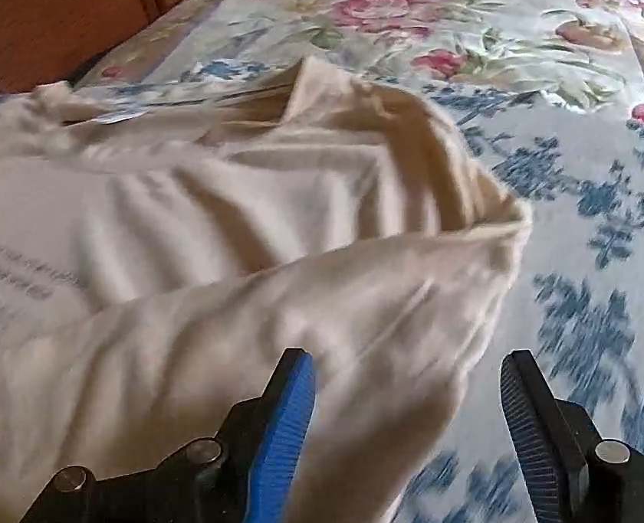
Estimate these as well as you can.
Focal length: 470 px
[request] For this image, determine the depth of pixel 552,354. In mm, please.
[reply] 121
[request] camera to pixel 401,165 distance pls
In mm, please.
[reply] 170
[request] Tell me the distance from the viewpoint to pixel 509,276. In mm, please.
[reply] 133
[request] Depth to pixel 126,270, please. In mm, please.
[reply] 168
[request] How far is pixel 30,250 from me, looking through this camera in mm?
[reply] 190
